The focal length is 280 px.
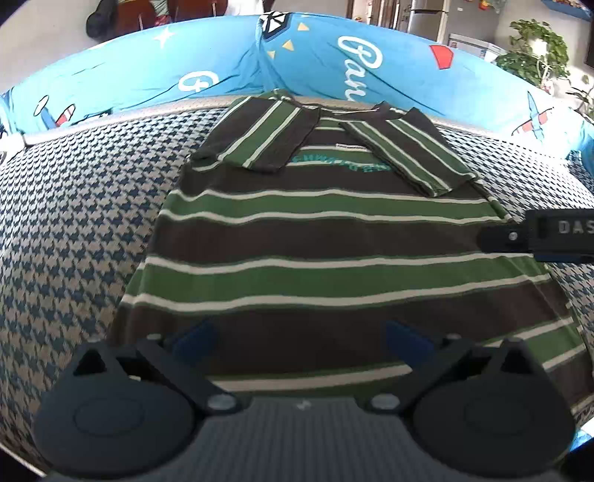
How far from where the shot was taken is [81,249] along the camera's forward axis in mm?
200

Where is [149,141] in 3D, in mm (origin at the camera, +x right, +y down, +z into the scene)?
(-220, -164, 329)

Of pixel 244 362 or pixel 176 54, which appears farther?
pixel 176 54

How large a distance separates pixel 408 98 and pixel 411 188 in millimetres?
292

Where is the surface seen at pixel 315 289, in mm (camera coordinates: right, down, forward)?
(9, 23, 186)

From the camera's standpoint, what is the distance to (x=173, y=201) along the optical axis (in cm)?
23.1

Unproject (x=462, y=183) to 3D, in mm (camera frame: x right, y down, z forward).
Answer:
(194, -88, 289)

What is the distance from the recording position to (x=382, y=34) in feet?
1.242

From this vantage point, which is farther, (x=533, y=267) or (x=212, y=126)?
(x=212, y=126)

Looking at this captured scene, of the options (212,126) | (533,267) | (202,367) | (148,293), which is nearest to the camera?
(202,367)

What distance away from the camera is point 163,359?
0.251 feet

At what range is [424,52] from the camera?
393 millimetres

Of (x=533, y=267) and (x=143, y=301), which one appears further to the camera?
(x=533, y=267)

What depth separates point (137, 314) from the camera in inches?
6.09

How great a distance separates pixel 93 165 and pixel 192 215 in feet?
0.762

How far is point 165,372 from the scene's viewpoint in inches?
2.75

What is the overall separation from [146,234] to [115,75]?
17.23 inches

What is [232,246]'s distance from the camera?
208mm

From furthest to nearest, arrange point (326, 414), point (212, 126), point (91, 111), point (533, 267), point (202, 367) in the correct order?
point (91, 111)
point (212, 126)
point (533, 267)
point (202, 367)
point (326, 414)

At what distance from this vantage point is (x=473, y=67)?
401 mm

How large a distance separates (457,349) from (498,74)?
0.671 m

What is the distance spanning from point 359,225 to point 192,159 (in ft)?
0.633

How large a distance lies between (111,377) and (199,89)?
0.504 metres
